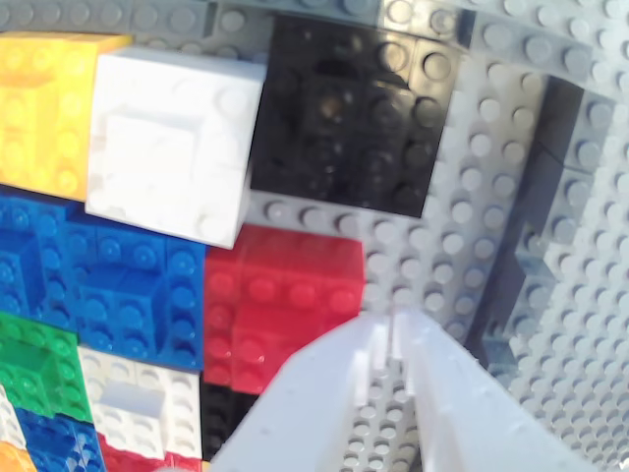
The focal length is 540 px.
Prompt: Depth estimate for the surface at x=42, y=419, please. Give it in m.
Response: Estimated at 0.12 metres.

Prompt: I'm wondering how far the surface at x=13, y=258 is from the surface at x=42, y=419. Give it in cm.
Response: approx 6 centimetres

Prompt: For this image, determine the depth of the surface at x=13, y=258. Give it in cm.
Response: Roughly 9 centimetres.

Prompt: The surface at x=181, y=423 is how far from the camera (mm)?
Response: About 119 millimetres from the camera.

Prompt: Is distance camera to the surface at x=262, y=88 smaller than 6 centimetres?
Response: No

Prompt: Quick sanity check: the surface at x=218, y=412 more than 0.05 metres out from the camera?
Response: Yes

